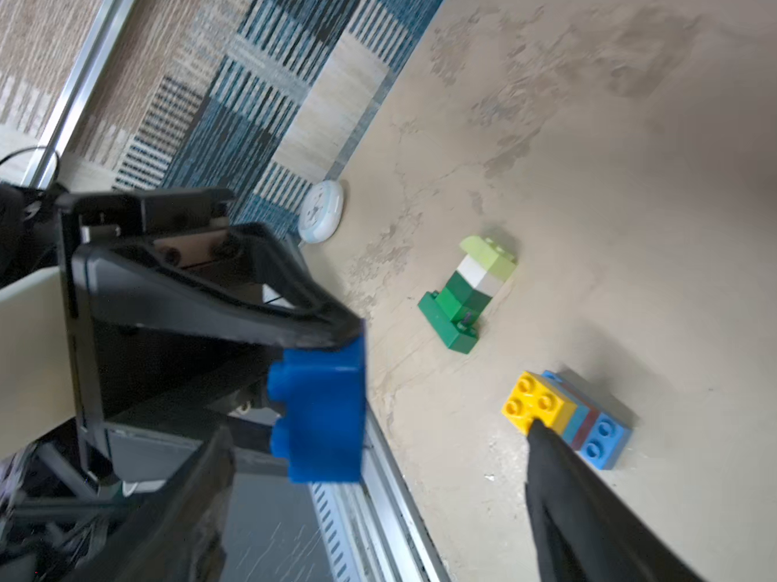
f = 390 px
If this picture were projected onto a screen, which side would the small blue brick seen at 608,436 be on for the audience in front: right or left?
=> Right.
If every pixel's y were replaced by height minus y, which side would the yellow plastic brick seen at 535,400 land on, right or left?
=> Right.
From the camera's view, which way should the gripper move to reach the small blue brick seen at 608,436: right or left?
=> Right.
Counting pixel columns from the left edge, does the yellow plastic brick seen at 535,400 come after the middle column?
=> Yes.
